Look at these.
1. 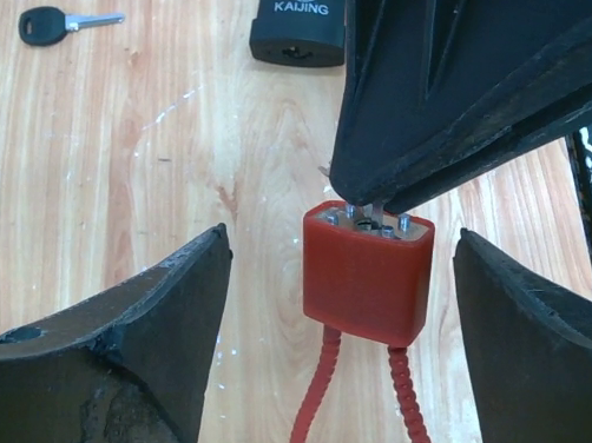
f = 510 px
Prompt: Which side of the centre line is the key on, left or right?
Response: left

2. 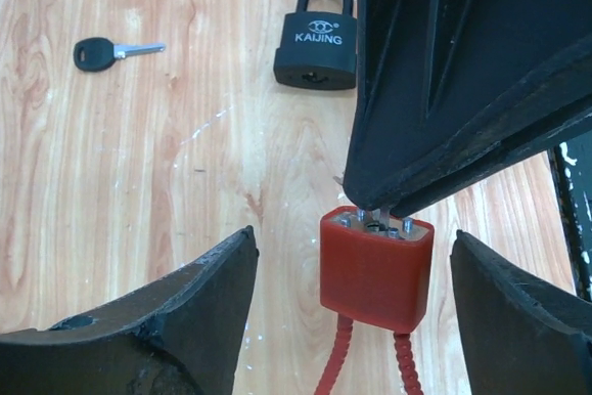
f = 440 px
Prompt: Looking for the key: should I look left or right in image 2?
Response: left

